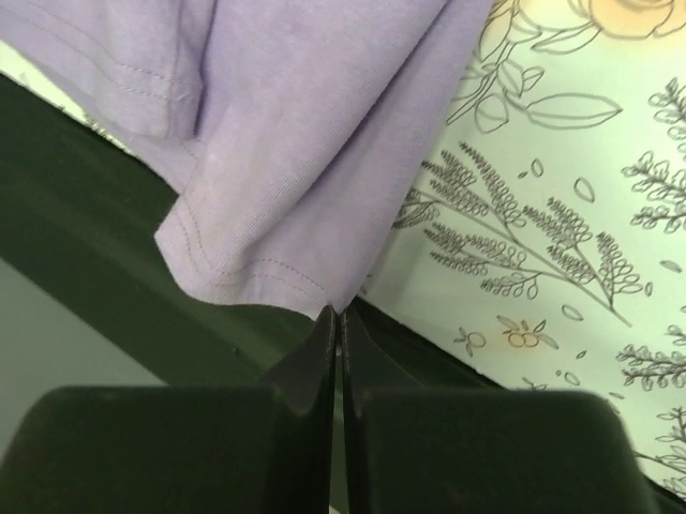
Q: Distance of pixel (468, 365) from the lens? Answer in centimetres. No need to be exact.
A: Roughly 15 cm.
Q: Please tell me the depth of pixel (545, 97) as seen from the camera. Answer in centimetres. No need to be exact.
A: Maybe 10 cm.
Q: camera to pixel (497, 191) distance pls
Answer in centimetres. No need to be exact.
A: It's roughly 12 cm from the lens.
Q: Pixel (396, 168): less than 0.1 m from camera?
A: No
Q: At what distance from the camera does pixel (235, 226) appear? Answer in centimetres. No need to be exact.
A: It's roughly 14 cm from the lens.
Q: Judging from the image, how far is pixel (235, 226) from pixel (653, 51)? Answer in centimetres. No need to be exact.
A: 12 cm or so.
